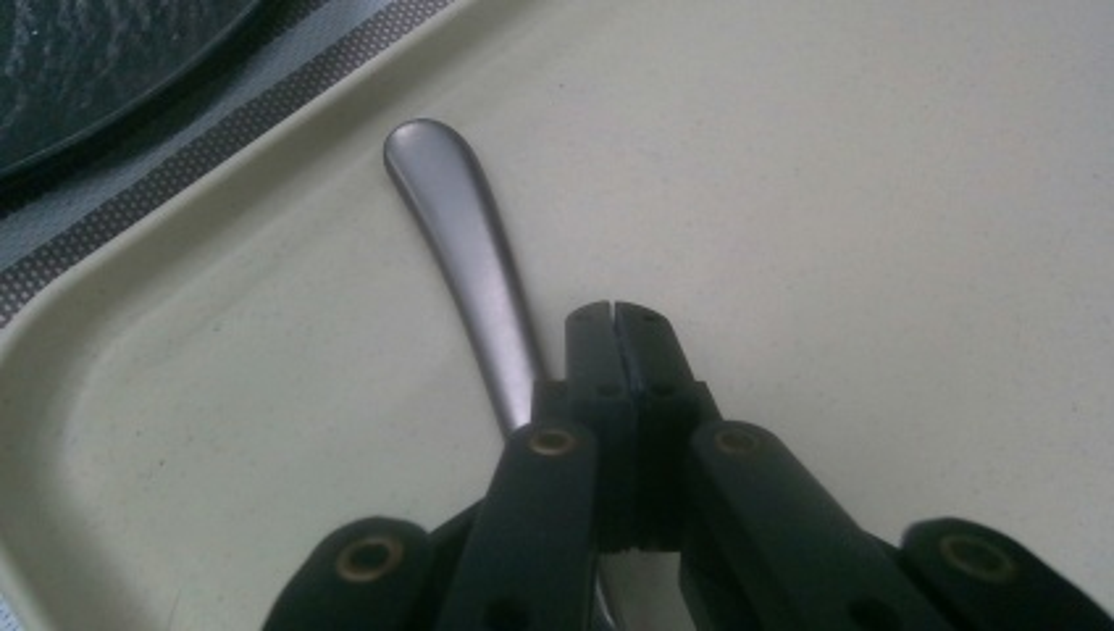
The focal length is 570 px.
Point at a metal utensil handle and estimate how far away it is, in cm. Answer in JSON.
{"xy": [458, 248], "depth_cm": 12.0}
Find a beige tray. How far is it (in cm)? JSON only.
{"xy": [855, 198], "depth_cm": 13.2}
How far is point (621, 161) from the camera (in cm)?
13.1
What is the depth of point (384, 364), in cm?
11.5
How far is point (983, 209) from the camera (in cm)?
13.3
